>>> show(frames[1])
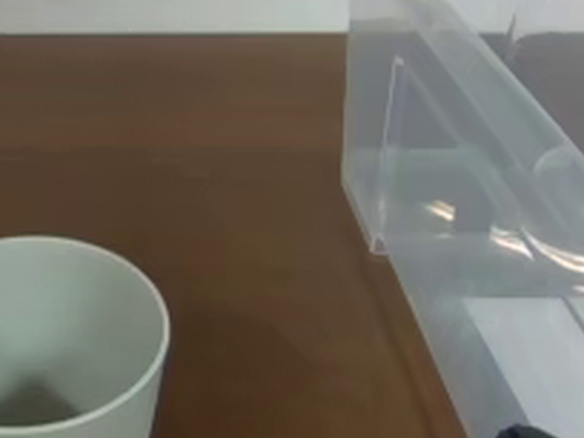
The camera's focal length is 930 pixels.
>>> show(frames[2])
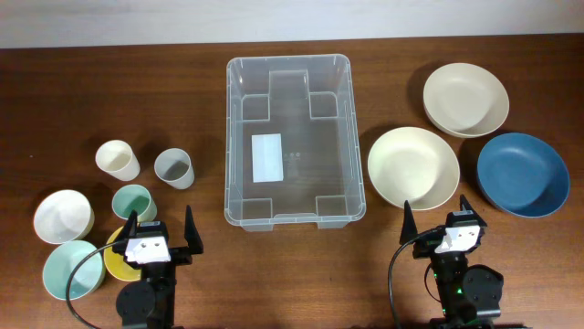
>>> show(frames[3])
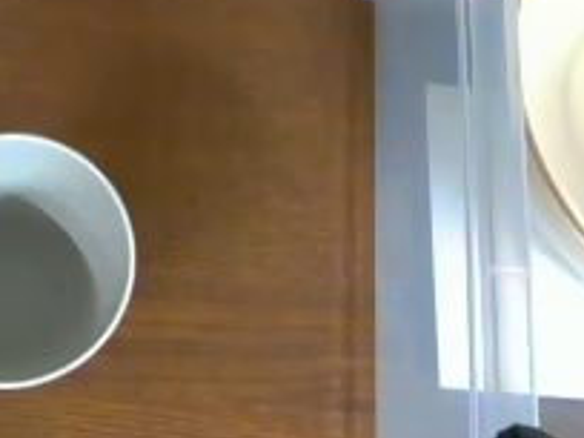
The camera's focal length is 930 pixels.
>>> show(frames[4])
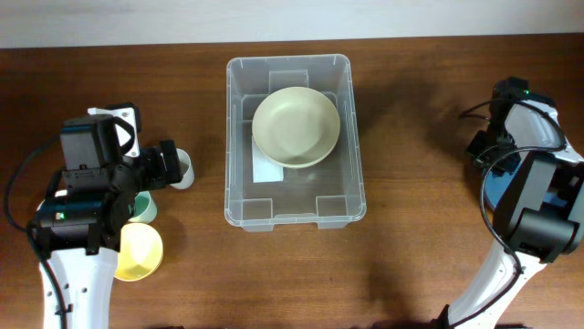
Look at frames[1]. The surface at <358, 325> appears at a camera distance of 15.5 in.
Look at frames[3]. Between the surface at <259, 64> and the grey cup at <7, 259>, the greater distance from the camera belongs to the surface at <259, 64>.
